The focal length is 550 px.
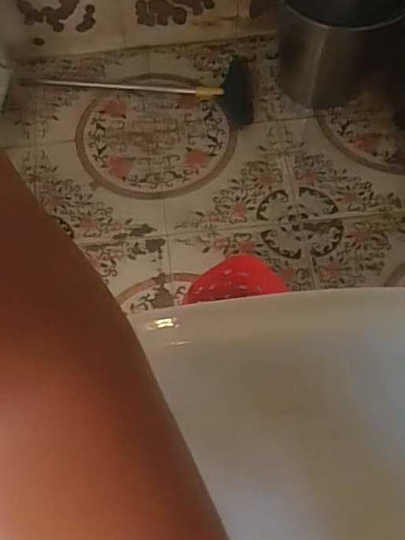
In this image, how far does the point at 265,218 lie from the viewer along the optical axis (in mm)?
1261

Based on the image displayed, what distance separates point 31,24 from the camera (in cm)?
136.1

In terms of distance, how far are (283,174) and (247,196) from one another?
10.9 centimetres

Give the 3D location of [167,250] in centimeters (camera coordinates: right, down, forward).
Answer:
(-7.7, -4.3, 122.2)

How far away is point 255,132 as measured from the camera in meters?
1.382

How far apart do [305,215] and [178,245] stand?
29.6 centimetres

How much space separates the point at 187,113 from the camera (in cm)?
139.7

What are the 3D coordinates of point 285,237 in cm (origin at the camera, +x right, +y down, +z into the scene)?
(18.3, -7.1, 124.0)

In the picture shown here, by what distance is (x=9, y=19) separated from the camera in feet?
4.371

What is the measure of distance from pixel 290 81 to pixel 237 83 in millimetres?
132

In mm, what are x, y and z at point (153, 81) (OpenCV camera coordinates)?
(-127, -485, 1432)

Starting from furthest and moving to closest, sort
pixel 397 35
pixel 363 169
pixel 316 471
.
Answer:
pixel 397 35
pixel 363 169
pixel 316 471

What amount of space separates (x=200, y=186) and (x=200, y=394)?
3.099ft

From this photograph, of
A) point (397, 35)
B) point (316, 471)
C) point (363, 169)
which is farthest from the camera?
point (397, 35)

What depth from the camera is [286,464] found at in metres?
0.418

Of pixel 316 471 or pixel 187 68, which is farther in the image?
pixel 187 68

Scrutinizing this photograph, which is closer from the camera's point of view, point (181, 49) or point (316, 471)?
point (316, 471)

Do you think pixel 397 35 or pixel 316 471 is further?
pixel 397 35

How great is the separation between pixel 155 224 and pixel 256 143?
33.7cm

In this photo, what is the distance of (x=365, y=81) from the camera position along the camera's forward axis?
142.0cm

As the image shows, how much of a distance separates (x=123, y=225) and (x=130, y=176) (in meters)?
0.137

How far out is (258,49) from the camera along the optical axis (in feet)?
5.009

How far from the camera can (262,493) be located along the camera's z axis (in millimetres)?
421
